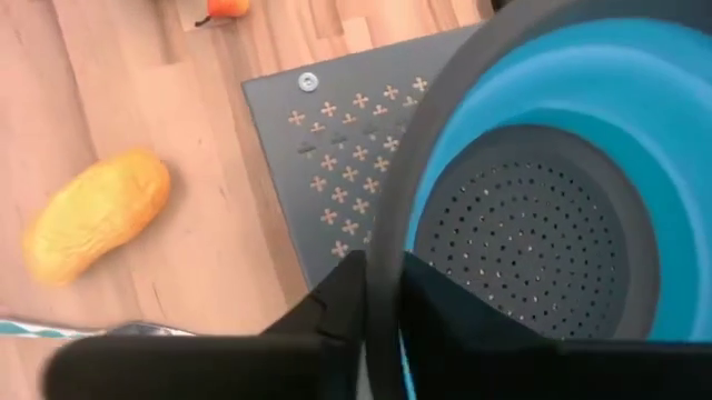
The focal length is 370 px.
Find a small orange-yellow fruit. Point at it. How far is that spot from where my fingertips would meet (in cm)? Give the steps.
Where the fingertips would meet: at (389, 264), depth: about 10.9 cm
Small orange-yellow fruit: at (102, 209), depth: about 25.2 cm
Forward = object depth - fingertip depth = 25.2 - 10.9 = 14.3 cm
Right of the fingertips: about -18.5 cm
Down from the fingertips: about -1.4 cm
Total distance = sqrt(forward^2 + right^2 + down^2) = sqrt(14.3^2 + (-18.5)^2 + (-1.4)^2) = 23.4 cm
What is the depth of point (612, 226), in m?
0.176
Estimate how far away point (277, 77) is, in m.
0.169
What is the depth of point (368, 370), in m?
0.087
